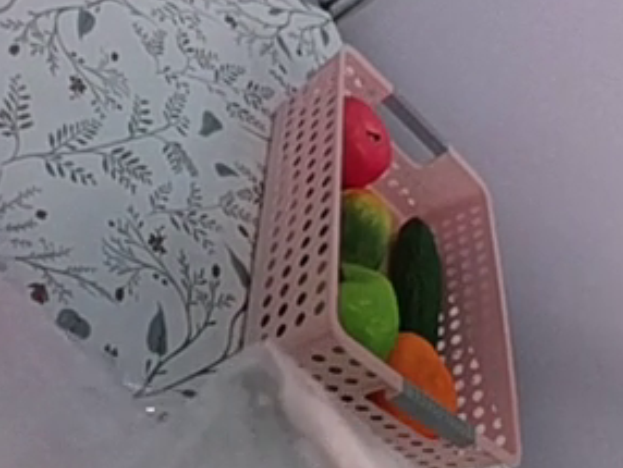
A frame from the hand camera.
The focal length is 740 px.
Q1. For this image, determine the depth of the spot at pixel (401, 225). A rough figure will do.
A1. 66 centimeters.

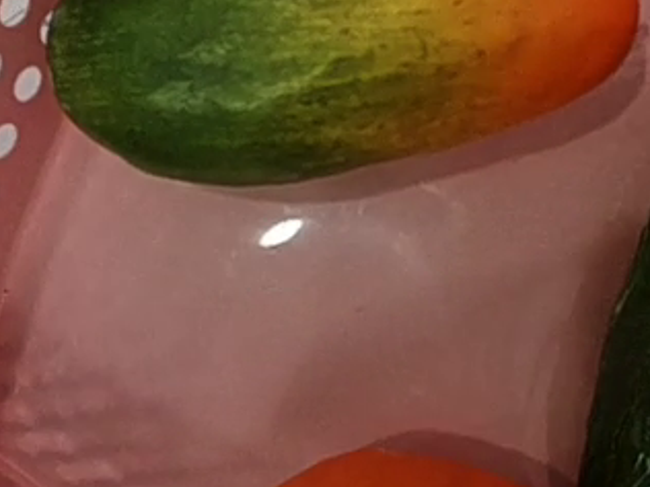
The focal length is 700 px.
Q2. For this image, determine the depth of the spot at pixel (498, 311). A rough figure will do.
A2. 15 centimeters.

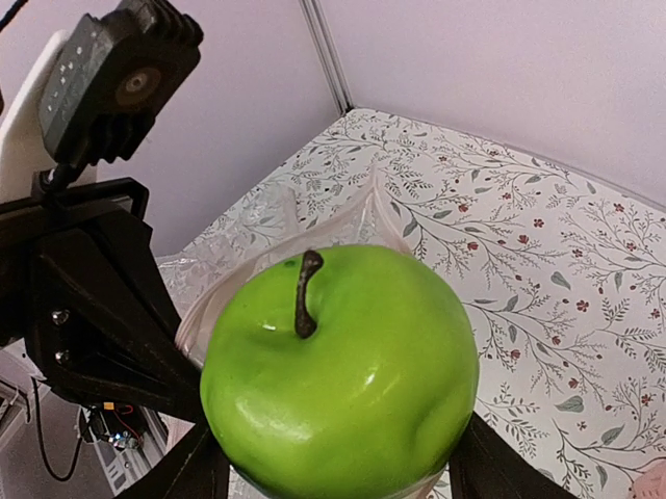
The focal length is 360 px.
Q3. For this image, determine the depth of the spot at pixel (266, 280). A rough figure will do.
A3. 9 centimeters.

